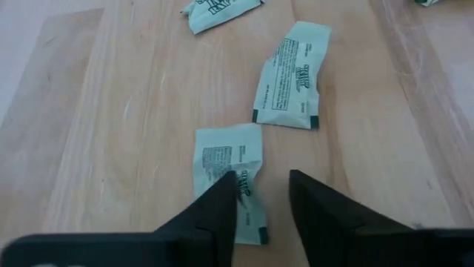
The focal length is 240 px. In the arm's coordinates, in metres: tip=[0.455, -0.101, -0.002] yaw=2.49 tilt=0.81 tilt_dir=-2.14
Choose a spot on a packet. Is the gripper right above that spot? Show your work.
Packet: pixel (244, 194)
Where the gripper would land: (261, 179)
Error right in the picture ≈ -0.008 m
Error up in the picture ≈ -0.007 m
Picture right, in the arm's axes = (cos(yaw), sin(yaw)) = (cos(2.49), sin(2.49)) = (-0.795, 0.606)
Picture up, in the arm's axes = (-sin(yaw), cos(yaw)) = (-0.606, -0.795)
Move = error right · picture right + error up · picture up = -0.008 · (-0.795, 0.606) + (-0.007) · (-0.606, -0.795) = (0.011, 0.001) m
Target = tip + move = (0.455, -0.101) + (0.011, 0.001) = (0.466, -0.100) m
Distance to move = √(0.011² + 0.001²) = 0.011 m
Lined up (within 0.02 m)? 0.011 < 0.02, so yes
